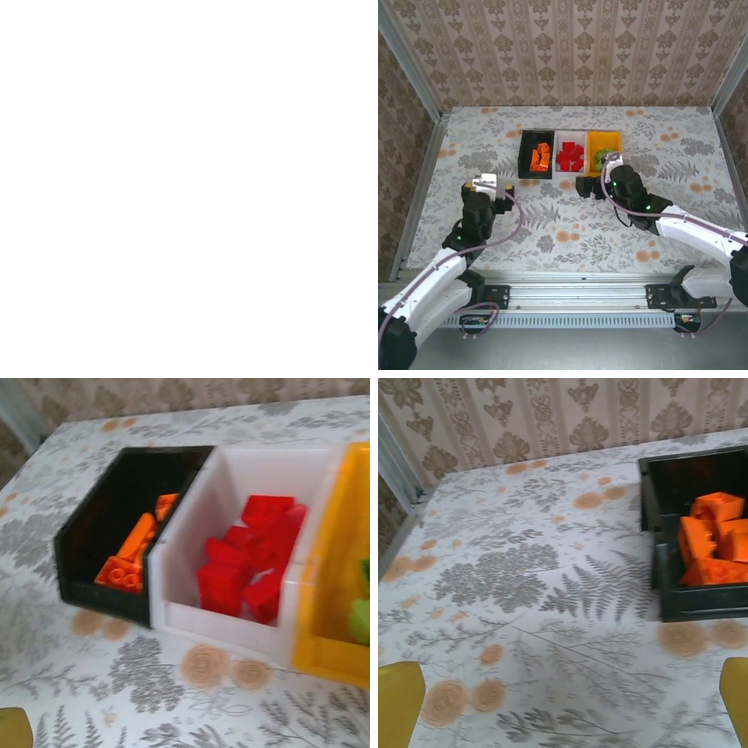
- Distance from the jaw tips to the containers at (180, 585) along the approach axis?
A: 20.9 cm
B: 9.7 cm
C: 4.5 cm
- A: 20.9 cm
- For the next grasp on the containers at (180, 585), shift left or shift right?
A: left
B: right
- A: left
